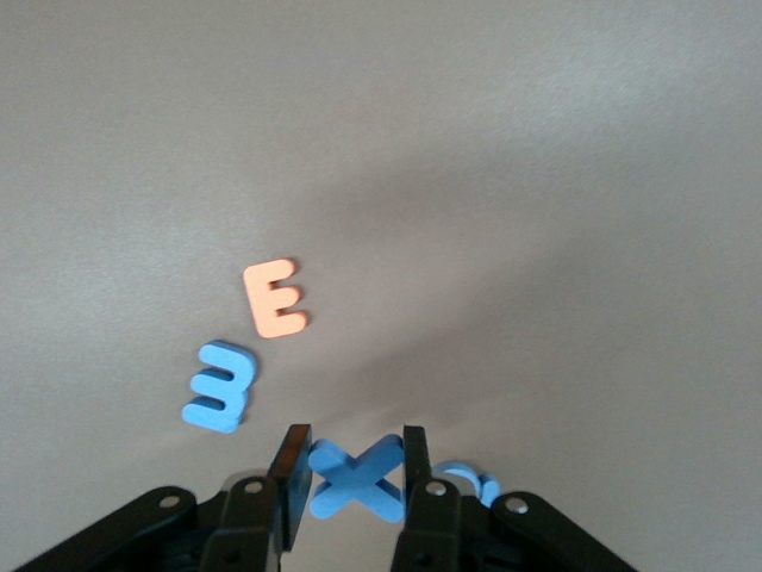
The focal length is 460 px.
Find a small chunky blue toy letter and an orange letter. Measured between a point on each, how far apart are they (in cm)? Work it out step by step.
Small chunky blue toy letter: at (223, 386), depth ≈ 19.9 cm
Orange letter: at (268, 298), depth ≈ 19.4 cm
Gap across the image ≈ 4.3 cm
Depth gap = 19.9 - 19.4 = 0.5 cm
Total distance = √(gap across the image² + depth gap²) = √(4.3² + 0.5²) = 4.3 cm
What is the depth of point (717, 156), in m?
0.21
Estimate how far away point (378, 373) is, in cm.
21.0
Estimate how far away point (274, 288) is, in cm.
19.6
